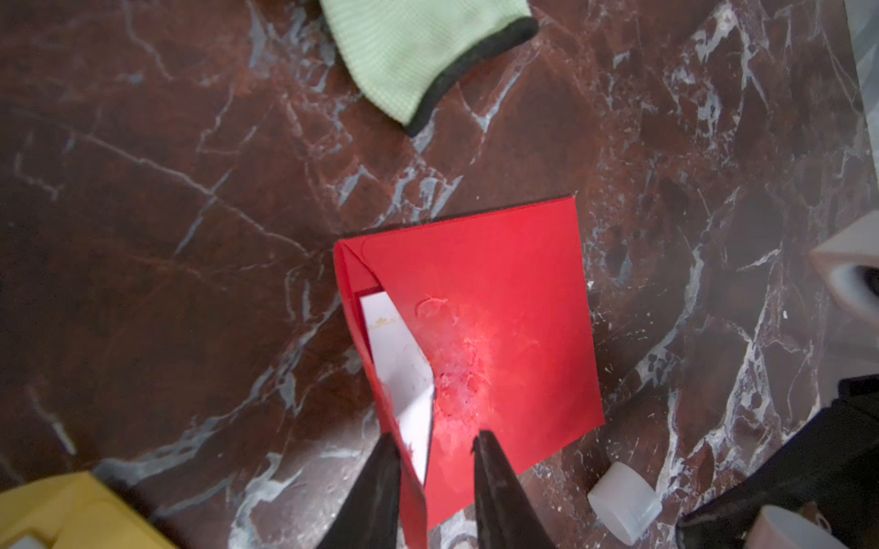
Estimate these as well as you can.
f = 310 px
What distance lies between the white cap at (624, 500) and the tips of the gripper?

Around 11.1 centimetres to the white cap at (624, 500).

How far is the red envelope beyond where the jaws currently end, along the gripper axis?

Roughly 5.0 centimetres ahead of the tips.

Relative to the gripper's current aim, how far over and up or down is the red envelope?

It needs 1.8 centimetres to the right and 2.9 centimetres up.

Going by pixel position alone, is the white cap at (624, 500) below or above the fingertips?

The white cap at (624, 500) appears below the fingertips in the frame.

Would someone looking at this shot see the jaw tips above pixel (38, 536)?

Yes.

